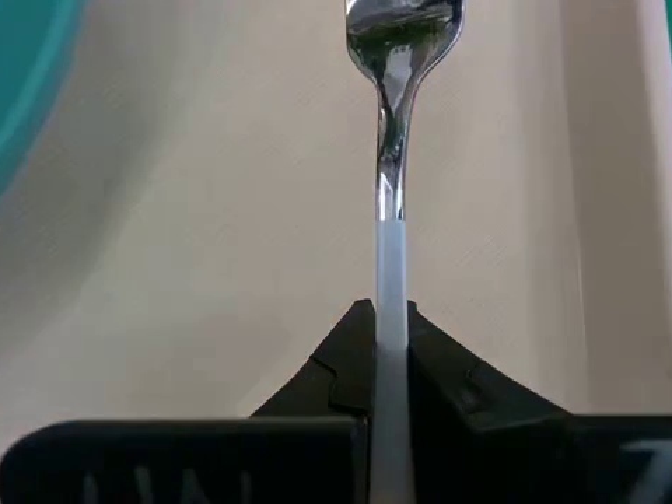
Give an estimate of the distance between the silvery tines located at column 402, row 30 and the fork located at column 385, row 168.
Answer: It comes to 2.9 centimeters.
i need the depth for the silvery tines located at column 402, row 30
Answer: About 9.3 centimeters from the camera.
Could you figure out which of the spot at pixel column 634, row 398 and the fork located at column 385, row 168 is farther away?
Answer: The more distant is the spot at pixel column 634, row 398.
Of the spot at pixel column 403, row 56 and the spot at pixel column 182, row 357, which lies nearer to the camera?
Answer: Pretty sure it's the spot at pixel column 403, row 56.
Give me the range from the camera to the spot at pixel column 651, row 234.
Answer: It's roughly 12.4 centimeters from the lens.
